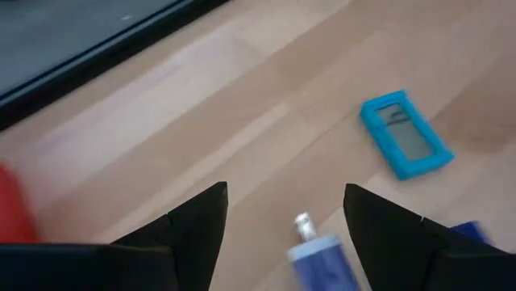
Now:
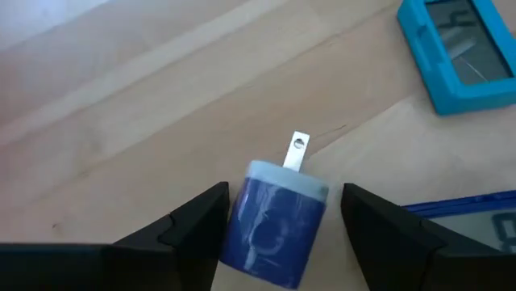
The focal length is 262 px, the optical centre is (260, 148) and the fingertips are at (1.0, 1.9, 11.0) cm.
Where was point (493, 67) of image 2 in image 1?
[423, 148]
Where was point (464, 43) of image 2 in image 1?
[403, 133]
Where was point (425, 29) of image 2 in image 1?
[377, 129]
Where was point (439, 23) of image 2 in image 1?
[386, 122]
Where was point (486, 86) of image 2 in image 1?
[421, 164]
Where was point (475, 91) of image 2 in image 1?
[416, 168]
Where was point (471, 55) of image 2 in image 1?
[408, 141]
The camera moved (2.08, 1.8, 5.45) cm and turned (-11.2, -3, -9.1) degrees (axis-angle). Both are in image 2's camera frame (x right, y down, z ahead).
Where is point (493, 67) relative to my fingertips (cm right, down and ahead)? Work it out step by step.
Same point in image 1: (423, 148)
Lens distortion: small
Without the rotation = (423, 148) rotated by (11.2, 3, 9.1) degrees = (446, 124)
Shift in y = 124 − 67 = 57 px
Pixels from centre = 124 − 148 = -24 px
Depth = (focal length × move down − pixels from centre × move ahead) / shift = (262 × 1.8 − (-24) × 5.45) / 57 = (471.6 − (-130.8)) / 57 = 602.4 / 57 = 10.6 cm
Right of the camera = (x − centre x) × depth / focal length = (493 − 260) × 10.6 / 262 = 9.4 cm
Down from the camera = (y − centre y) × depth / focal length = (67 − 148) × 10.6 / 262 = -3.3 cm
Offset = (right, down, depth) − fingertips = (9.4, -3.3, 10.6) − (1.0, 1.9, 11.0) = (8.4, -5.2, -0.4) cm
Between the fingers? no
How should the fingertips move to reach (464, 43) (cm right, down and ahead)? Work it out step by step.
Same point in image 1: (403, 133)
Lens distortion: small
Without the rotation = (403, 133) rotated by (11.2, 3, 9.1) degrees = (430, 105)
Shift in y = 105 − 43 = 62 px
Pixels from centre = 105 − 148 = -43 px
Depth = (focal length × move down − pixels from centre × move ahead) / shift = (262 × 1.8 − (-43) × 5.45) / 62 = (471.6 − (-234.35)) / 62 = 705.95 / 62 = 11.4 cm
Right of the camera = (x − centre x) × depth / focal length = (464 − 260) × 11.4 / 262 = 8.9 cm
Down from the camera = (y − centre y) × depth / focal length = (43 − 148) × 11.4 / 262 = -4.6 cm
Offset = (right, down, depth) − fingertips = (8.9, -4.6, 11.4) − (1.0, 1.9, 11.0) = (7.9, -6.5, 0.4) cm
Between the fingers? no
